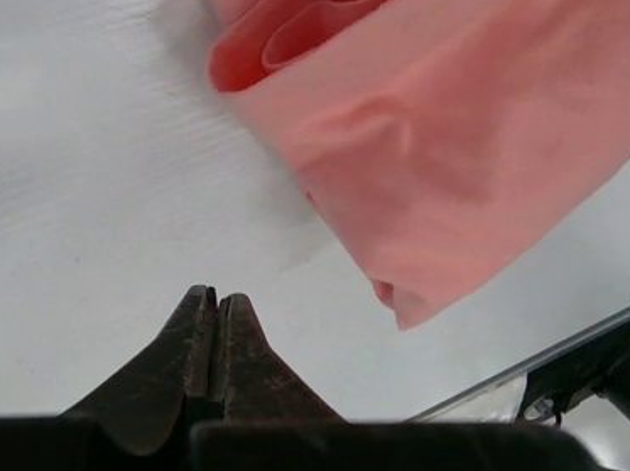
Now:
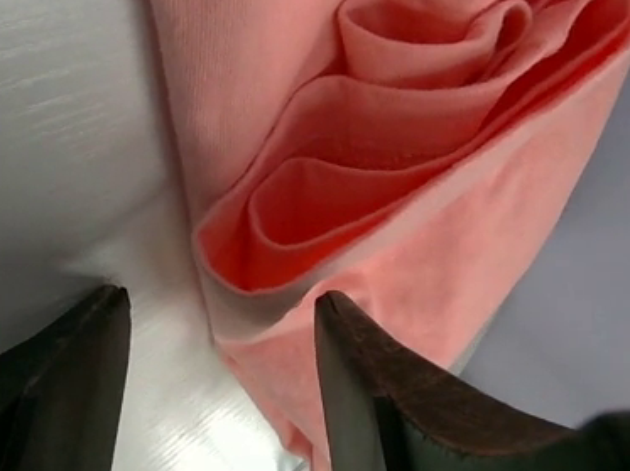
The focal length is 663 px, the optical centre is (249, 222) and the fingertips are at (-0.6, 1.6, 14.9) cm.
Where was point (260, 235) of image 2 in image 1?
[263, 57]
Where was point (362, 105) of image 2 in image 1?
out of view
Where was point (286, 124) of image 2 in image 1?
out of view
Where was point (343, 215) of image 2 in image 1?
[322, 38]
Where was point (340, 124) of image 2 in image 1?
out of view
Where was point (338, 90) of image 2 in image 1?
out of view
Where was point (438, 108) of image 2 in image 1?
out of view
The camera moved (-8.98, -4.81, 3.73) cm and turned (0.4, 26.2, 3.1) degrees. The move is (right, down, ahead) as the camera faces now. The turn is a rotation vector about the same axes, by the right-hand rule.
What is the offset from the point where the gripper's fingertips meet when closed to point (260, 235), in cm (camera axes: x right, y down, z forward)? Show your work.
Match in image 1: (263, 57)
Lens distortion: small
Corrected for the turn = (263, 57) rotated by (-0.4, -26.2, -3.1) degrees = (-70, 53)
Shift in x = -70 − 260 = -330 px
Pixels from centre = -70 − 249 = -319 px
Depth = (focal length × move right − pixels from centre × move ahead) ÷ shift = (663 × (-8.98) − (-319) × 3.73) ÷ (-330) = (-5953.74 − (-1189.87)) ÷ (-330) = -4763.87 ÷ (-330) = 14.4 cm
Right of the camera = (x − centre x) × depth ÷ focal length = (260 − 249) × 14.4 ÷ 663 = 0.2 cm
Down from the camera = (y − centre y) × depth ÷ focal length = (235 − 222) × 14.4 ÷ 663 = 0.3 cm
Offset = (right, down, depth) − fingertips = (0.2, 0.3, 14.4) − (-0.6, 1.6, 14.9) = (0.8, -1.3, -0.5) cm
Would the fingertips close on that exact spot? maybe
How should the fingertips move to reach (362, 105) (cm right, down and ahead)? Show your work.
Match in image 1: out of view, so can't triangulate
Depth by eye ≈ 15.0 cm
Right of the camera = (x − centre x) × depth ÷ focal length = (362 − 249) × 15.0 ÷ 663 = 2.6 cm
Down from the camera = (y − centre y) × depth ÷ focal length = (105 − 222) × 15.0 ÷ 663 = -2.6 cm
Offset = (right, down, depth) − fingertips = (2.6, -2.6, 15.0) − (-0.6, 1.6, 14.9) = (3.2, -4.2, 0.1) cm
Would the fingertips close on that exact spot? no
